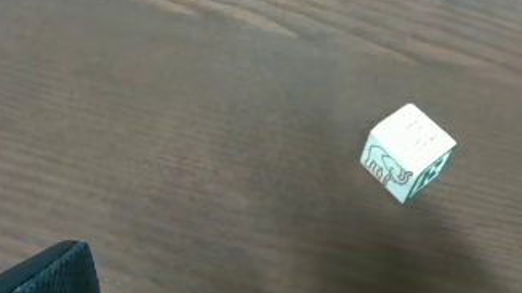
1. Is the cube seen at (407, 151) less than 10 in from where the fingers end? Format: JSON
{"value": true}
